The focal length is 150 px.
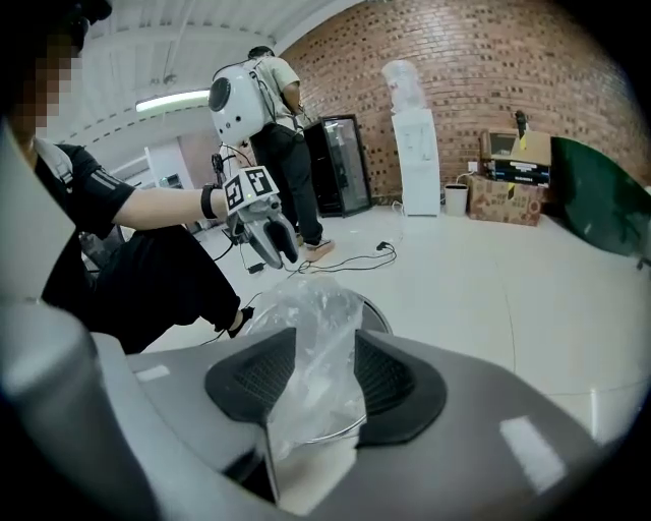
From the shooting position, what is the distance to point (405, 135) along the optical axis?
0.912 metres

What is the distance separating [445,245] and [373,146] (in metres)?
1.292

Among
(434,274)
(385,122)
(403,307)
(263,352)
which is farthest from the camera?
(385,122)

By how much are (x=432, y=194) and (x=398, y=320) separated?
3.525 ft

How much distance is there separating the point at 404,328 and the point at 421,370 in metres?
0.511

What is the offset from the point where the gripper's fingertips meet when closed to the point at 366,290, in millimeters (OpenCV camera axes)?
(189, 108, 561)

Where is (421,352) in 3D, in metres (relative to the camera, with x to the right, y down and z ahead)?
(0.048, 0.050, 0.063)

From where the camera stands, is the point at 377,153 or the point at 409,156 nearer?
the point at 409,156

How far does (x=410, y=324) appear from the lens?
468mm

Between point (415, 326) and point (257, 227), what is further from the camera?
point (415, 326)

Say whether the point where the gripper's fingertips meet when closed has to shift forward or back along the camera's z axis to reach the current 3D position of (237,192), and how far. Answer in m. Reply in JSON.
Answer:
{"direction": "forward", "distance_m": 0.127}

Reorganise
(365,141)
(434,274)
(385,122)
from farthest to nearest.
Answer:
1. (365,141)
2. (385,122)
3. (434,274)

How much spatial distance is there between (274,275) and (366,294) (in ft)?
2.090

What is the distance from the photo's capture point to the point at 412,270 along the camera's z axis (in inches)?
27.11

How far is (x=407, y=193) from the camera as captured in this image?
115.1 cm

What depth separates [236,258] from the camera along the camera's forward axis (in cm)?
147.5

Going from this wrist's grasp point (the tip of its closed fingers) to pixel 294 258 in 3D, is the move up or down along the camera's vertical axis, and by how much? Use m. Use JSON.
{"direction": "up", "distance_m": 0.044}

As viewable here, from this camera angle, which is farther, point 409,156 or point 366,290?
point 409,156

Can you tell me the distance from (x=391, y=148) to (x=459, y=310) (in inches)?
62.54

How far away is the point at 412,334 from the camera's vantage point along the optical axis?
1.424 feet

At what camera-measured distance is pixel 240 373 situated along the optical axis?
0.193ft

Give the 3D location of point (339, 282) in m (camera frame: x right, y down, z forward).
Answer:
(0.066, 0.140, 0.768)

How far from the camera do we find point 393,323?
0.493m

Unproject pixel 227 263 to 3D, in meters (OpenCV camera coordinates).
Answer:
(-1.043, 0.088, 1.457)

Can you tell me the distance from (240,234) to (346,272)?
24.49 inches

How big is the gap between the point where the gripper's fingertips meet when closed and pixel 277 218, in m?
0.262

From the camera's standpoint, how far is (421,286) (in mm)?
588
